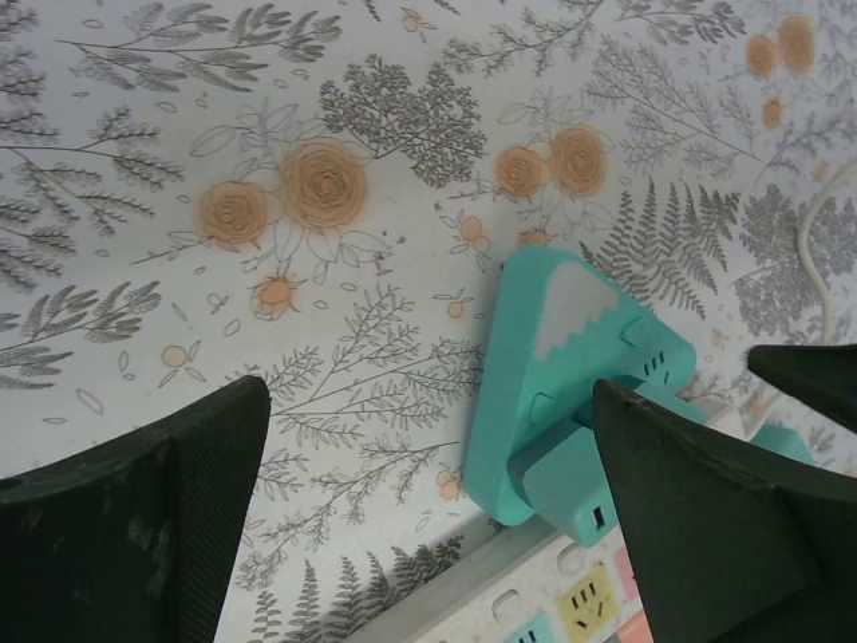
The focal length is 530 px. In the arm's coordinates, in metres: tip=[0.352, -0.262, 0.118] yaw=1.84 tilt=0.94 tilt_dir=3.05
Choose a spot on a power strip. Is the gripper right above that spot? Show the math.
Power strip: pixel (530, 572)
Spot straight below the gripper: (332, 361)
Offset right in the image ≈ 0.095 m
Offset up in the image ≈ -0.108 m
Image right, in the arm's axes = (cos(yaw), sin(yaw)) = (cos(1.84), sin(1.84)) = (-0.266, 0.964)
Image up, in the arm's axes = (-sin(yaw), cos(yaw)) = (-0.964, -0.266)
Move = offset right × image right + offset up × image up = 0.095 × (-0.266, 0.964) + (-0.108) × (-0.964, -0.266) = (0.079, 0.120) m
Goal = tip + move = (0.352, -0.262) + (0.079, 0.120) = (0.431, -0.142) m
Distance to move = √(0.079² + 0.120²) = 0.144 m
Lined up (within 0.02 m)? 0.144 ≥ 0.02, so no
